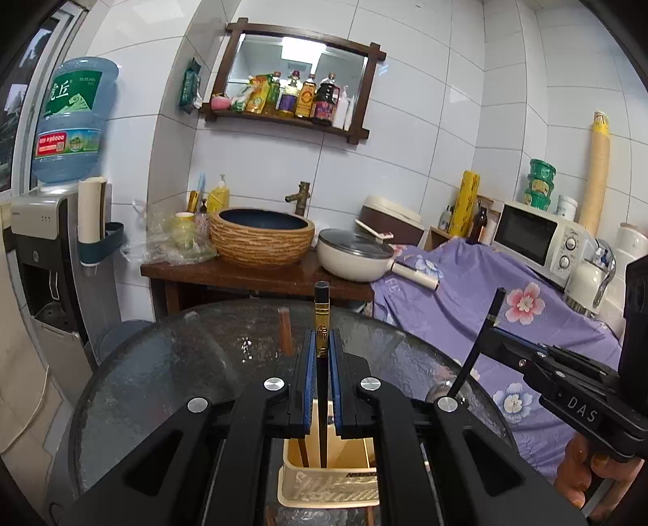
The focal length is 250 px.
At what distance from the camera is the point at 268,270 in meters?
0.807

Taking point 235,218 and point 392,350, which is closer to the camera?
point 392,350

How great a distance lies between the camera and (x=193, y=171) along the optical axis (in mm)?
965

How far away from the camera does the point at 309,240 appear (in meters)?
0.868

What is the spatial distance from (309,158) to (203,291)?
2.412 ft

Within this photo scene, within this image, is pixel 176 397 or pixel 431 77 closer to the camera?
pixel 176 397

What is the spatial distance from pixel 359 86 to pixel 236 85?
22.72 inches

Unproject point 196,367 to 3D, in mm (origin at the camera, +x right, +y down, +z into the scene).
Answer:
(-225, 170, 376)

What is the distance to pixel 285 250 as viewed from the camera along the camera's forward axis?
78.4cm

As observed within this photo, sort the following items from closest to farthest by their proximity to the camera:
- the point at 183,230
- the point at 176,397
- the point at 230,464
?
the point at 230,464, the point at 176,397, the point at 183,230

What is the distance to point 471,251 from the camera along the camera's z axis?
97.9 cm

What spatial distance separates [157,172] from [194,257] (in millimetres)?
331

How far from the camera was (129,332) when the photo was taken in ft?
2.233

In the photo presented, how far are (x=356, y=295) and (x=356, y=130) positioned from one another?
73.1 cm

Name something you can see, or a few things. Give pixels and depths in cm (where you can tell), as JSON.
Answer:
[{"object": "cream utensil holder", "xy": [324, 486], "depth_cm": 15.4}, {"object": "gold band", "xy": [322, 312]}]

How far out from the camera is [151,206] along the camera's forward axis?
2.157 feet

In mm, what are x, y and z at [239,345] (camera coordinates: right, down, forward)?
(-168, 146, 462)

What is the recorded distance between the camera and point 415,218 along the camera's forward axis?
105.6 cm
